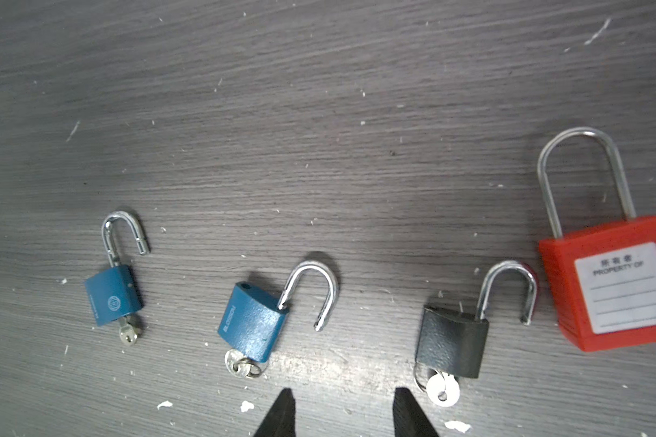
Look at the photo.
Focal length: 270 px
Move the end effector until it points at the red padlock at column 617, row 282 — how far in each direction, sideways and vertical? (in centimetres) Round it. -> right 11 cm, up 3 cm
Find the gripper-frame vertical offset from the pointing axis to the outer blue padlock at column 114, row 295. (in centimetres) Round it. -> down 3 cm
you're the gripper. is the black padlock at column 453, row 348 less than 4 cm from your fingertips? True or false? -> false
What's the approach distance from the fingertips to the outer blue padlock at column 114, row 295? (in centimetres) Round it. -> 10 cm
